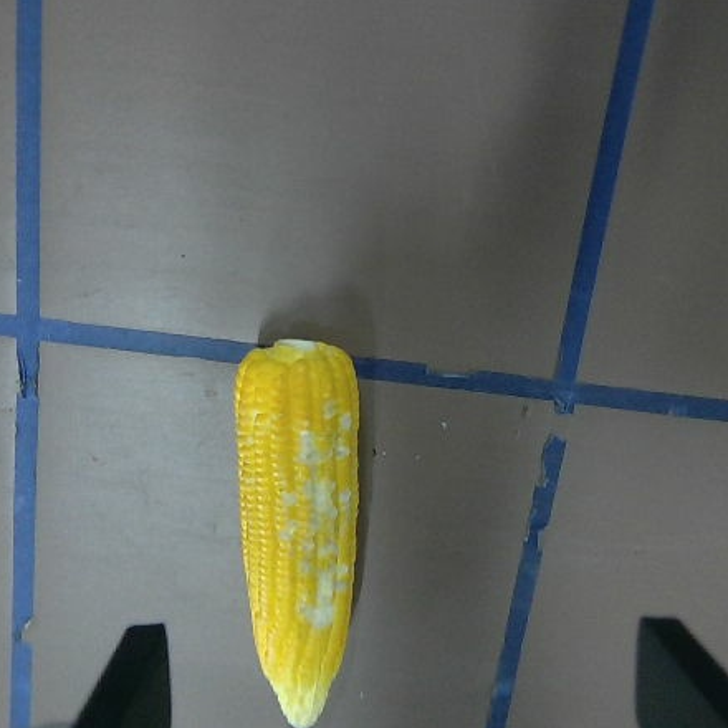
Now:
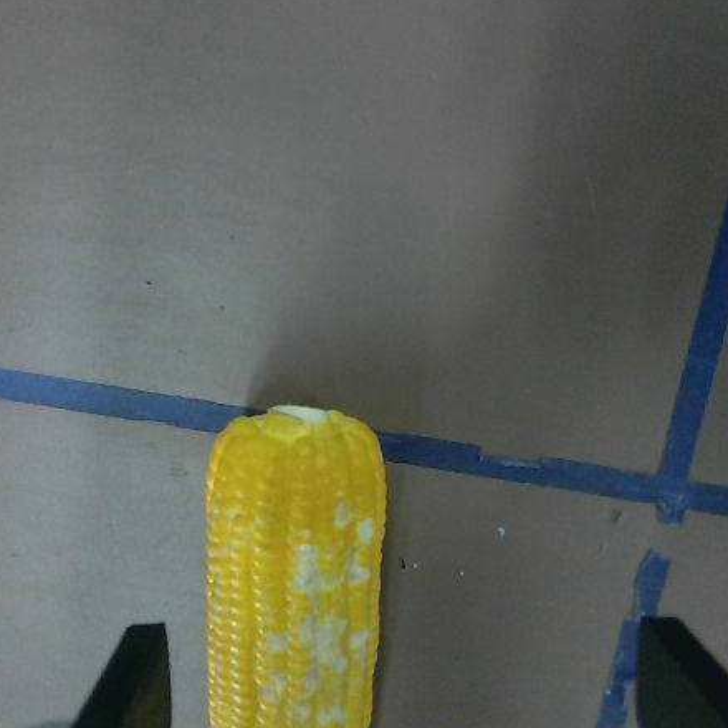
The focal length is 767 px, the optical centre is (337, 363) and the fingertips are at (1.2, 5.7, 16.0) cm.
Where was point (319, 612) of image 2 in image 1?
[316, 477]
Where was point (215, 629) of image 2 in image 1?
[246, 496]
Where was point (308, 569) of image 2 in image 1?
[308, 448]
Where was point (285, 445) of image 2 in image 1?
[287, 366]
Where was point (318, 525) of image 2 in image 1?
[313, 417]
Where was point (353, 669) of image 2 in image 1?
[341, 516]
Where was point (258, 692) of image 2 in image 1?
[278, 534]
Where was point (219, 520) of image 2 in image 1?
[245, 419]
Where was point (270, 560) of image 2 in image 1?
[282, 442]
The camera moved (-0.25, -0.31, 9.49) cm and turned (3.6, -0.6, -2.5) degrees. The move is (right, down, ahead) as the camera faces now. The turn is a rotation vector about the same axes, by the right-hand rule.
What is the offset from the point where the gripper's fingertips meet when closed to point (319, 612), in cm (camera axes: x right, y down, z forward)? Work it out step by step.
Match in image 1: (316, 477)
Lens distortion: small
Without the rotation = (316, 477) rotated by (-3.6, 0.6, 2.5) degrees = (318, 526)
Disparity in y = 526 - 612 = -86 px
Pixels from centre = 526 - 363 = 163 px
Depth = (focal length × move down - pixels from centre × move ahead) / disparity = (767 × (-0.31) - 163 × 9.49) / (-86) = (-237.77 - 1546.87) / (-86) = -1784.64 / (-86) = 20.8 cm
Right of the camera = (x - centre x) × depth / focal length = (319 - 337) × 20.8 / 767 = -0.5 cm
Down from the camera = (y - centre y) × depth / focal length = (612 - 363) × 20.8 / 767 = 6.8 cm
From the fingertips = (right, down, depth) - fingertips = (-0.5, 6.8, 20.8) - (1.2, 5.7, 16.0) = (-1.7, 1.1, 4.8) cm
Is that point where the fingertips would close? no
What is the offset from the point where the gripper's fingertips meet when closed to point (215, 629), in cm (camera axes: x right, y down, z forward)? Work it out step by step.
Match in image 1: (246, 496)
Lens distortion: small
Without the rotation = (246, 496) rotated by (-3.6, 0.6, 2.5) degrees = (246, 542)
Disparity in y = 542 - 629 = -87 px
Pixels from centre = 542 - 363 = 179 px
Depth = (focal length × move down - pixels from centre × move ahead) / disparity = (767 × (-0.31) - 179 × 9.49) / (-87) = (-237.77 - 1698.71) / (-87) = -1936.48 / (-87) = 22.3 cm
Right of the camera = (x - centre x) × depth / focal length = (215 - 337) × 22.3 / 767 = -3.5 cm
Down from the camera = (y - centre y) × depth / focal length = (629 - 363) × 22.3 / 767 = 7.7 cm
From the fingertips = (right, down, depth) - fingertips = (-3.5, 7.7, 22.3) - (1.2, 5.7, 16.0) = (-4.7, 2.0, 6.3) cm
Is that point where the fingertips would close? no
